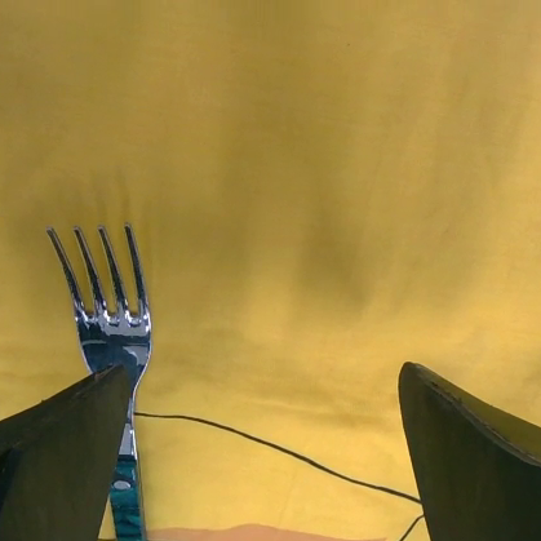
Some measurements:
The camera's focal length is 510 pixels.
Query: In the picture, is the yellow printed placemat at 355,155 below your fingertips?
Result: No.
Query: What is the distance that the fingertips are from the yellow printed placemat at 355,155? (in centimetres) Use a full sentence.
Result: Right now, the yellow printed placemat at 355,155 is 6.8 centimetres from the gripper tips.
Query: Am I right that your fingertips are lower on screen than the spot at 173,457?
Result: No.
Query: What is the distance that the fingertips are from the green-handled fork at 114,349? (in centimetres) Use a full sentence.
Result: Right now, the green-handled fork at 114,349 is 5.2 centimetres from the gripper tips.
